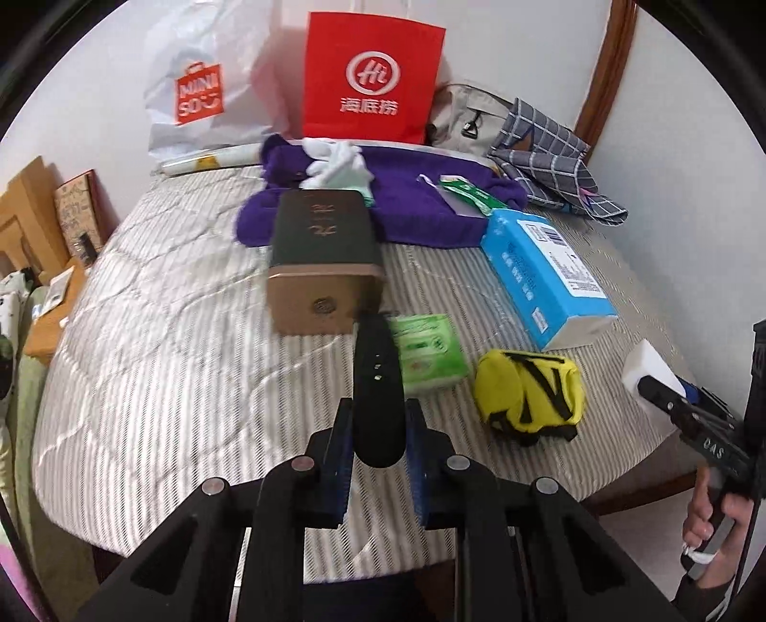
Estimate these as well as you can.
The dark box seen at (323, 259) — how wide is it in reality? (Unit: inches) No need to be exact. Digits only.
3
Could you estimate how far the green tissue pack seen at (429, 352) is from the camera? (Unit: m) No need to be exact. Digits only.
0.21
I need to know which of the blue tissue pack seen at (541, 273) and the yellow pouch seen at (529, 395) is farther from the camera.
blue tissue pack
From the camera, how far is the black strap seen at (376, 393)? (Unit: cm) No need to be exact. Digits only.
11
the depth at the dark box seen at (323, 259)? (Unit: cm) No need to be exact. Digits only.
19
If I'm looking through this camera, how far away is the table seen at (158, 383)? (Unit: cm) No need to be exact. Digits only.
18
